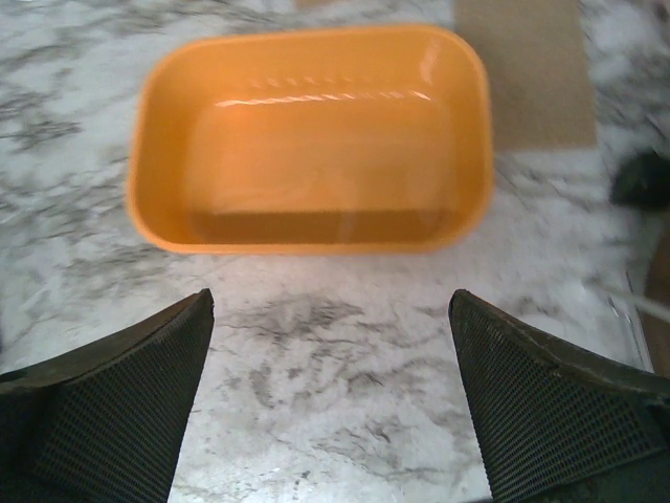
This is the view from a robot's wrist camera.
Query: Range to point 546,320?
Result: 29.2 centimeters
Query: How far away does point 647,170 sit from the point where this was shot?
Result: 27.1 centimeters
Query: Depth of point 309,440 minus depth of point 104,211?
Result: -6.1 centimeters
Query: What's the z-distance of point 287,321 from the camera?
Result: 31.5 centimeters
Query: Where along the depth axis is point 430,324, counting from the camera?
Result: 30.1 centimeters
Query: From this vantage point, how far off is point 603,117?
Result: 31.9 centimeters
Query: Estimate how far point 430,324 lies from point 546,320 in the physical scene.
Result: 8.2 centimeters
